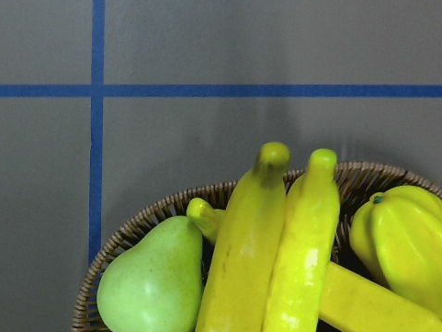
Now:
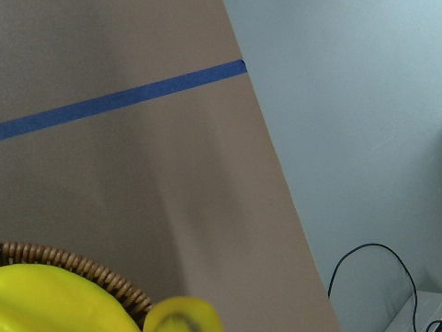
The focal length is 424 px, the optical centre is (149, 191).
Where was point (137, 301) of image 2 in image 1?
out of view
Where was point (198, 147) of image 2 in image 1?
out of view
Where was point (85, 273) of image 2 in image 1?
out of view
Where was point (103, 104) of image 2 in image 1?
out of view
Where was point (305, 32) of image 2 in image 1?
out of view
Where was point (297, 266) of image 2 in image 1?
out of view
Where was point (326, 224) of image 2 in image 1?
out of view
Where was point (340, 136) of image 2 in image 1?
out of view
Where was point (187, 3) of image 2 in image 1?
out of view
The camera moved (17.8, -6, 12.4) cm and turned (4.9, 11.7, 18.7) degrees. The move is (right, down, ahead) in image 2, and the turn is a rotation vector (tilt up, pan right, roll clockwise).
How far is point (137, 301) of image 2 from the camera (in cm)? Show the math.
In image 1: out of view, so can't triangulate
Depth by eye ≈ 21.7 cm
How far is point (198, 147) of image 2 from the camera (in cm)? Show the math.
In image 1: out of view, so can't triangulate
Depth by eye ≈ 27.9 cm
